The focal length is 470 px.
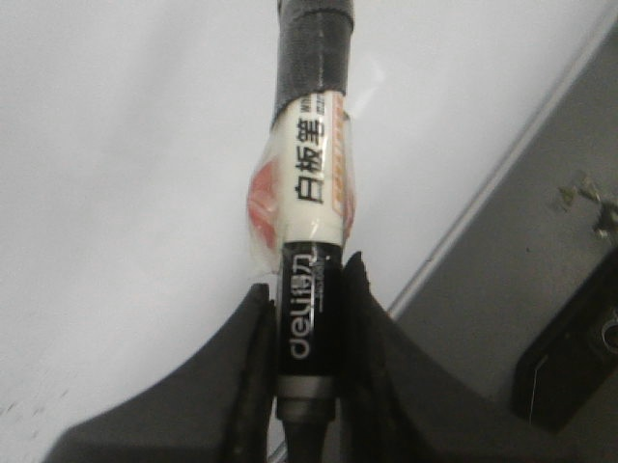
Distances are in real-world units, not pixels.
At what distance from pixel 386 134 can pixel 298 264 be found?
0.822 ft

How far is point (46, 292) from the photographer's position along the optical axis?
28.0 centimetres

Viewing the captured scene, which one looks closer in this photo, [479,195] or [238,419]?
[238,419]

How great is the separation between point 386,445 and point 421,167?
320mm

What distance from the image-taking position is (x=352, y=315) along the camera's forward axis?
0.348ft

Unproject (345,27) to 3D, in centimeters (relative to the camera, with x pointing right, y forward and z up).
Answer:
(1.0, 13.1, 5.0)

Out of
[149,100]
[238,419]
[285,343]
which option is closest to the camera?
[238,419]

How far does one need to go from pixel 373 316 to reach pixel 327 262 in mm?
19

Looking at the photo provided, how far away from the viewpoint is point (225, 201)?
30.7 centimetres

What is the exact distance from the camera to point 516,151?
41.1 centimetres

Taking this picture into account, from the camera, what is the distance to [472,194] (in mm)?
414

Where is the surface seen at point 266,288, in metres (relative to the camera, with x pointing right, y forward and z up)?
(-0.011, 0.118, -0.020)

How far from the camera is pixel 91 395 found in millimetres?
328

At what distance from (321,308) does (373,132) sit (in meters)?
0.247

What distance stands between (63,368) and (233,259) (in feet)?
0.418

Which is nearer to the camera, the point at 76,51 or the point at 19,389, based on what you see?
the point at 76,51

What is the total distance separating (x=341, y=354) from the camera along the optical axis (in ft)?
0.356

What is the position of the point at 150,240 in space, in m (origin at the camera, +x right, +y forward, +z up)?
(-0.099, 0.295, -0.019)

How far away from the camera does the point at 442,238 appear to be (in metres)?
0.423

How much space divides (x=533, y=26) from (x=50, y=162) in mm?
344

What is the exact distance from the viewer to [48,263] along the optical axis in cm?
27.3

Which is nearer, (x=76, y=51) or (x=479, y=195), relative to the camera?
(x=76, y=51)

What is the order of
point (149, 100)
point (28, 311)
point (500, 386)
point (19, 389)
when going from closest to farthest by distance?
point (149, 100) < point (28, 311) < point (19, 389) < point (500, 386)
